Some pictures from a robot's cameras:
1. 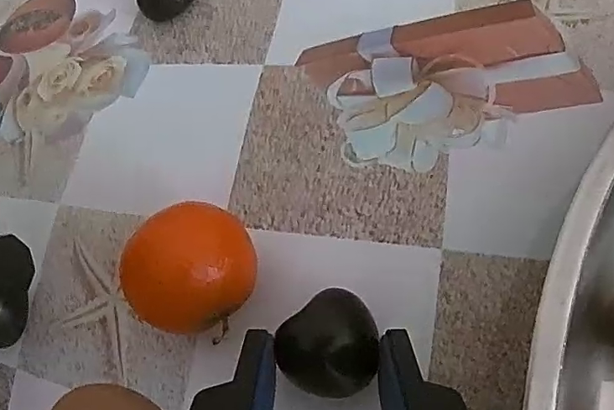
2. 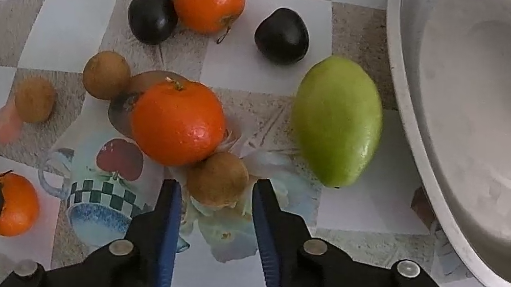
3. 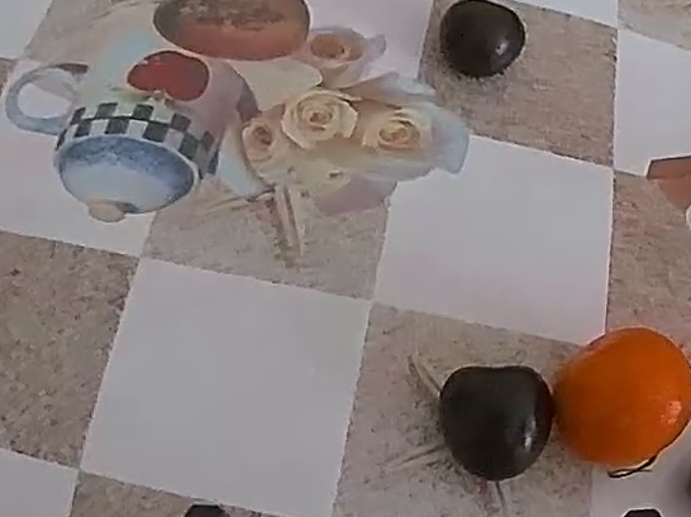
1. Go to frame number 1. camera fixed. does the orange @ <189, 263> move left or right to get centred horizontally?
right
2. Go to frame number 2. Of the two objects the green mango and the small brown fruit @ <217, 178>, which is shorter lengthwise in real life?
small brown fruit
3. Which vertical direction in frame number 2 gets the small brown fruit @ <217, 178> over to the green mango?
up
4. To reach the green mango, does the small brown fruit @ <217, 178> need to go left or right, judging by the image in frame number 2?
right
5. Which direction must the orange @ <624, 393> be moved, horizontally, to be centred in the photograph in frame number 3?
left
